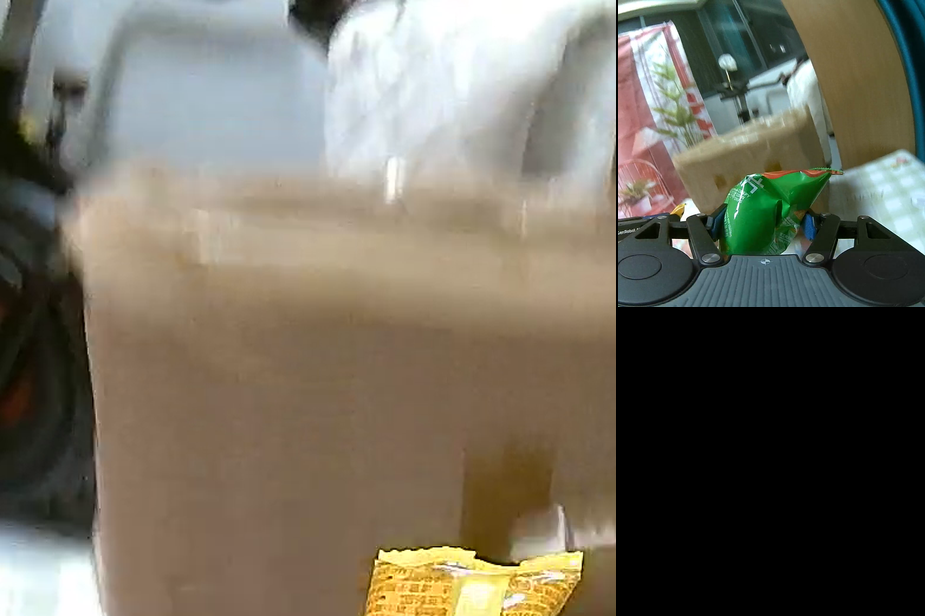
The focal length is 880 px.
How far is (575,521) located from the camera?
0.254 meters

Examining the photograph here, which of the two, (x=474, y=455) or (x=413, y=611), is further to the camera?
(x=474, y=455)

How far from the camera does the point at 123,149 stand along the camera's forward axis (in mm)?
1327

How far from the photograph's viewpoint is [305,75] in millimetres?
1219

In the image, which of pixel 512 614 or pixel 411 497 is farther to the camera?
pixel 411 497

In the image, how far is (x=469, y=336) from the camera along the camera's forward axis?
9.17 inches

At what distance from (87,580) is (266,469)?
22.1 centimetres

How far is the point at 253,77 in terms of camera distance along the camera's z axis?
1.243 m

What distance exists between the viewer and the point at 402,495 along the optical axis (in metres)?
0.245

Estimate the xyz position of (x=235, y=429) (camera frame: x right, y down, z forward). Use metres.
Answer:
(-0.020, 0.032, 0.235)

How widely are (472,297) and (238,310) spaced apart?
0.203ft

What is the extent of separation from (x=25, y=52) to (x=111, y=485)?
985mm

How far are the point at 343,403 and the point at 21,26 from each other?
1.008 meters

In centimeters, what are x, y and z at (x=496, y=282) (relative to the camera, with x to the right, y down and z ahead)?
(5.0, -0.8, 23.4)

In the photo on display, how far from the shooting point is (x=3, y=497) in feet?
4.087

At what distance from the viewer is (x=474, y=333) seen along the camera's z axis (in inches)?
9.17

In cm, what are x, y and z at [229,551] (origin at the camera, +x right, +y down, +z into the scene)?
(-2.4, 7.0, 24.7)

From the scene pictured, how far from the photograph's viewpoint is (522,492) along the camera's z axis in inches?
9.80

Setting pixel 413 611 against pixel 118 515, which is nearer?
pixel 413 611

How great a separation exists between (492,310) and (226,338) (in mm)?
71

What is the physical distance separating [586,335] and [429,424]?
0.051 m
